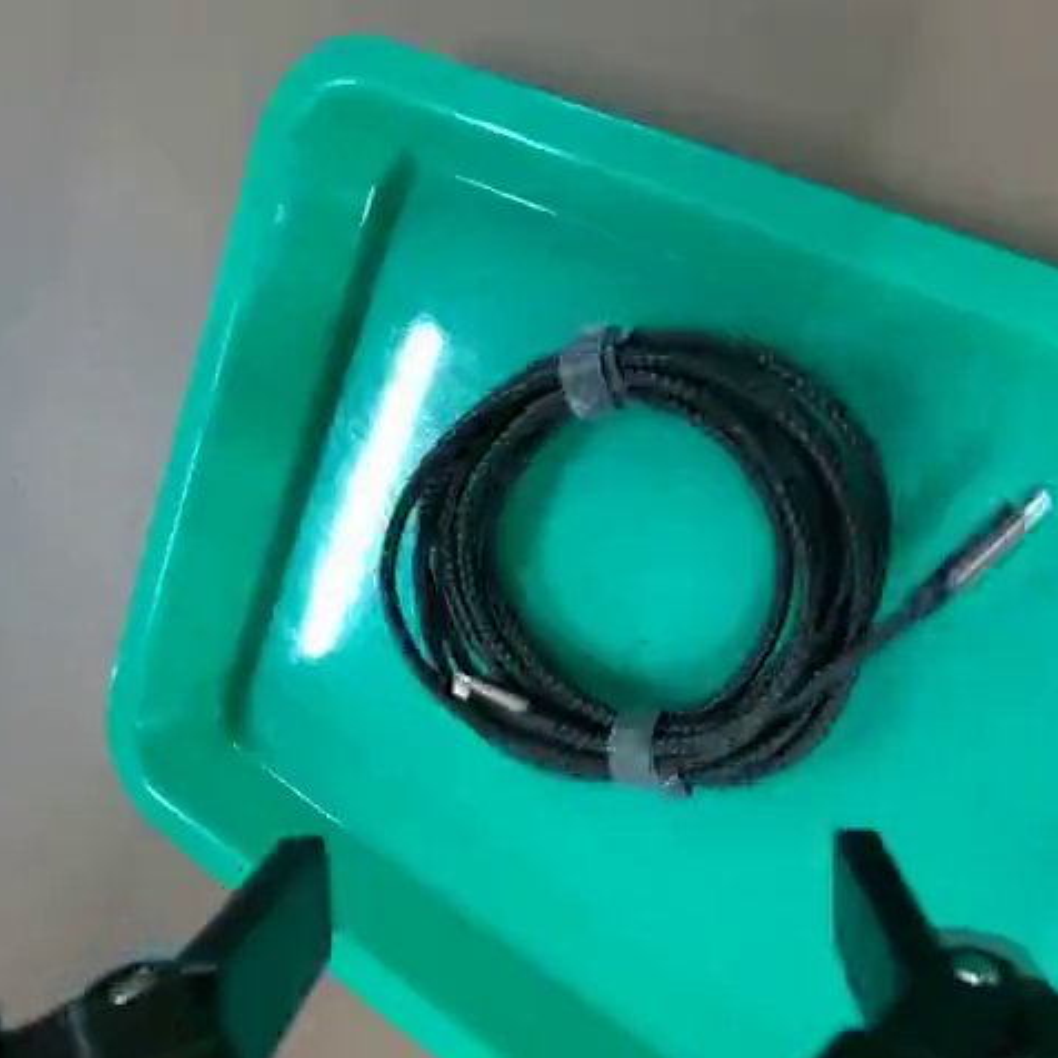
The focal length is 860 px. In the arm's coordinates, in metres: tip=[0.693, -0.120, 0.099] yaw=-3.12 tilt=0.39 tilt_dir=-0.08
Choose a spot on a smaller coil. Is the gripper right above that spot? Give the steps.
Smaller coil: pixel (834, 534)
Where the gripper would land: (707, 730)
Error right in the picture ≈ 0.031 m
Error up in the picture ≈ 0.051 m
Picture right, in the arm's axes = (cos(yaw), sin(yaw)) = (cos(-3.12), sin(-3.12)) = (-1.000, -0.022)
Picture up, in the arm's axes = (-sin(yaw), cos(yaw)) = (0.022, -1.000)
Move = error right * picture right + error up * picture up = 0.031 * (-1.000, -0.022) + 0.051 * (0.022, -1.000) = (-0.030, -0.052) m
Goal = tip + move = (0.693, -0.120) + (-0.030, -0.052) = (0.663, -0.172) m
Length of the move = sqrt((-0.030)^2 + (-0.052)^2) = 0.060 m
Lined up (within 0.02 m)? 0.060 >= 0.02, so no
